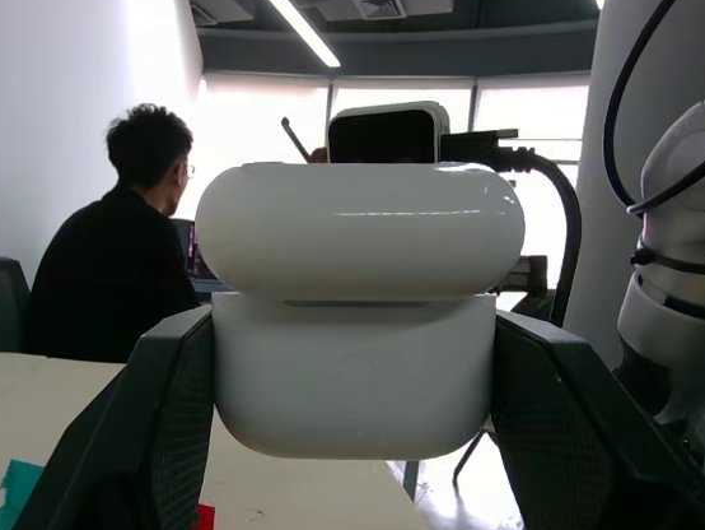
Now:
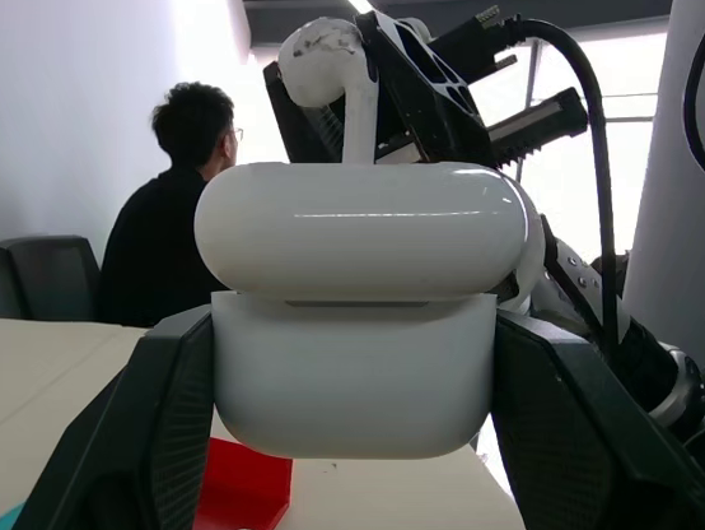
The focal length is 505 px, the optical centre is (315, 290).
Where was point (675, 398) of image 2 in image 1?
hidden
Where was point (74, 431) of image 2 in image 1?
on the gripper
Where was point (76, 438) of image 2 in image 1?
on the gripper
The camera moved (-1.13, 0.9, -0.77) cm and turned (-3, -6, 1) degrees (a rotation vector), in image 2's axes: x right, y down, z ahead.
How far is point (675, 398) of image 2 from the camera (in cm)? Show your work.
Match in image 1: hidden, so can't triangulate
Estimated depth ≈ 29.1 cm
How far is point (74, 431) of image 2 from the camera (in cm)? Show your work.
Match in image 1: it moves with the camera, so can't triangulate
Estimated depth ≈ 6.5 cm
